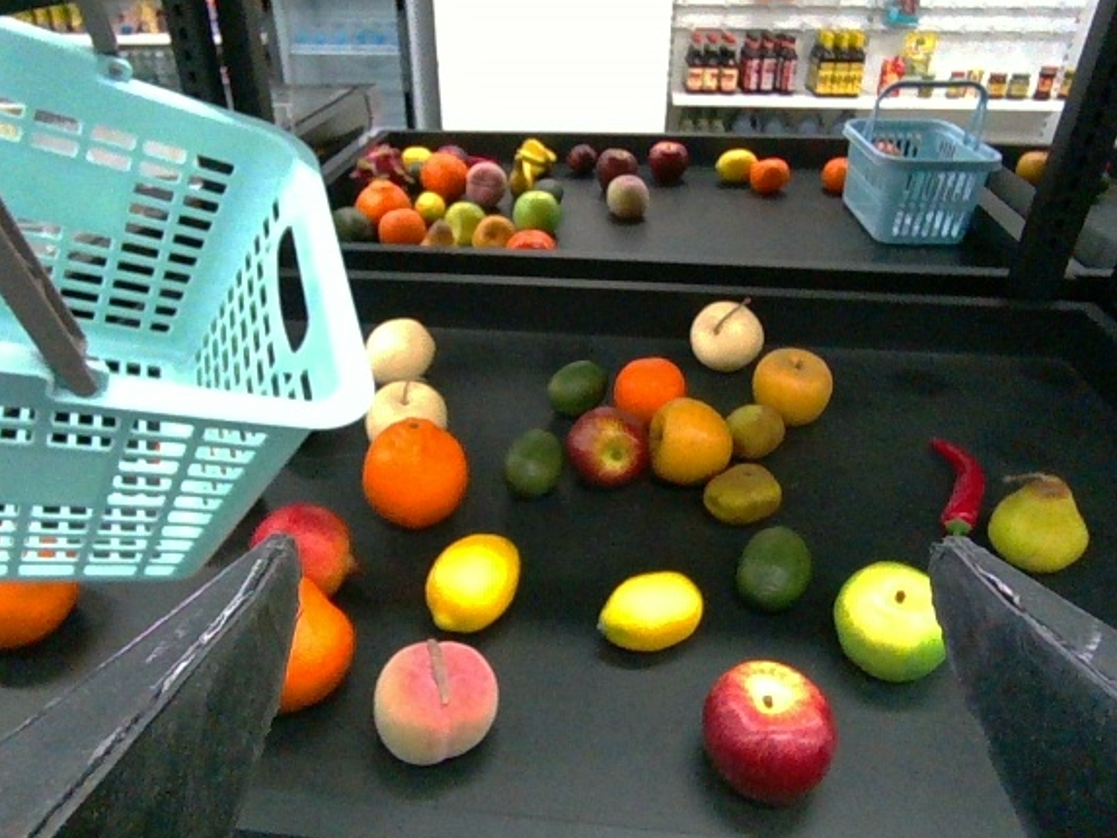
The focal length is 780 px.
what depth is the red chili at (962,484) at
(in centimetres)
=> approx. 79.6 centimetres
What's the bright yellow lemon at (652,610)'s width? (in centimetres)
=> approx. 8.3 centimetres
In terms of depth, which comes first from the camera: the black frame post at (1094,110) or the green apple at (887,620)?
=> the green apple
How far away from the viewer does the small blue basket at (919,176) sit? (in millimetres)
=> approx. 1498 millimetres
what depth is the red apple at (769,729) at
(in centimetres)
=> approx. 48.8 centimetres
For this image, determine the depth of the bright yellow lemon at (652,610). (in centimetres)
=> approx. 60.7 centimetres
